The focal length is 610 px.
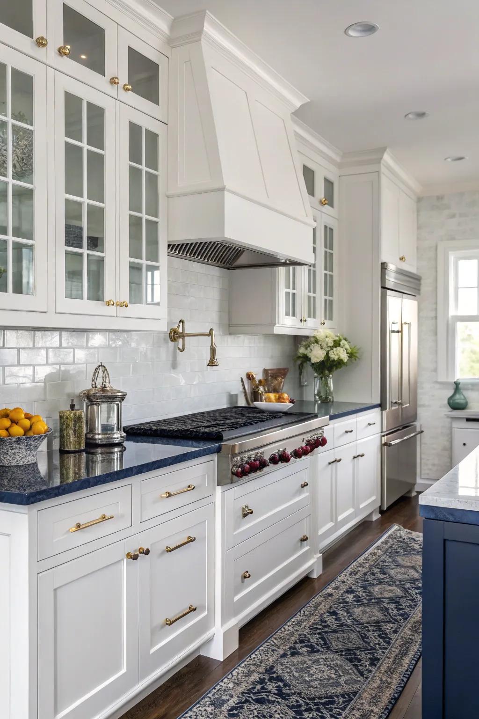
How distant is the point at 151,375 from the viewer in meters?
3.30

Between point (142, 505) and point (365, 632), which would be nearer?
point (142, 505)

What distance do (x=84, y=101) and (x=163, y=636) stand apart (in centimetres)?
212

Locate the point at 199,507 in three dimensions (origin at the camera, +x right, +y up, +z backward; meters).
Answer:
(-0.17, -0.62, -2.55)

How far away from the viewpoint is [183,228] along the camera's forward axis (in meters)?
2.96

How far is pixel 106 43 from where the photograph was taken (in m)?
2.56

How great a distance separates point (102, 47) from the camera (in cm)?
254

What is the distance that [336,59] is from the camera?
3311mm

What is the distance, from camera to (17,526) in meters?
1.75

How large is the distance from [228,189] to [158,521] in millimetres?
1555

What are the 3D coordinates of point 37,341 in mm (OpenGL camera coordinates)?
(-841, 77, -2543)

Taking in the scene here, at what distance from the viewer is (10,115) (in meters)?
2.08

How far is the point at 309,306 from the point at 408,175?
1847mm

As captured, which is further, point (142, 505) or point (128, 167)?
point (128, 167)

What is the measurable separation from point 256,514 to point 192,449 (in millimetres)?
687

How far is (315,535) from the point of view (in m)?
3.67

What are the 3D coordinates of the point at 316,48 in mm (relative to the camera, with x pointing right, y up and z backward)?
(402, 1622, -3191)

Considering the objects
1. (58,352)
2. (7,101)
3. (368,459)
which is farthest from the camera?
(368,459)

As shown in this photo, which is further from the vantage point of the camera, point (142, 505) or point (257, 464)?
point (257, 464)

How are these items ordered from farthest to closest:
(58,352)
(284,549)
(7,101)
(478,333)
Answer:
(478,333)
(284,549)
(58,352)
(7,101)

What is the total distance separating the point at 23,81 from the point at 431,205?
469 cm

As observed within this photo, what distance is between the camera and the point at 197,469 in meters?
2.54

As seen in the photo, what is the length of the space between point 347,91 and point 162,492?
275 cm
